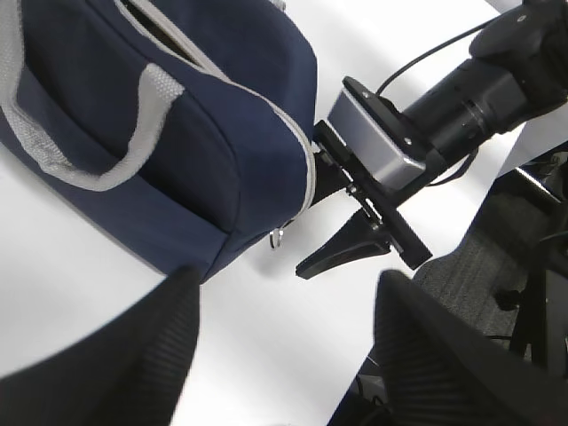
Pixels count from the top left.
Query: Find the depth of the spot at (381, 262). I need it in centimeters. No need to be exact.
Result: 44cm
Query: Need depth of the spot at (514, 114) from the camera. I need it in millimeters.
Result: 277mm
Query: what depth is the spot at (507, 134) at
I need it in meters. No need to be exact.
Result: 0.55m
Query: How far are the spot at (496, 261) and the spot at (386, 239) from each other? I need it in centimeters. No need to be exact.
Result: 111cm
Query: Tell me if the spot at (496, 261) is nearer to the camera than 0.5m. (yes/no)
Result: no
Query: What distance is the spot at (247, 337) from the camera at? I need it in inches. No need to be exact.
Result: 15in
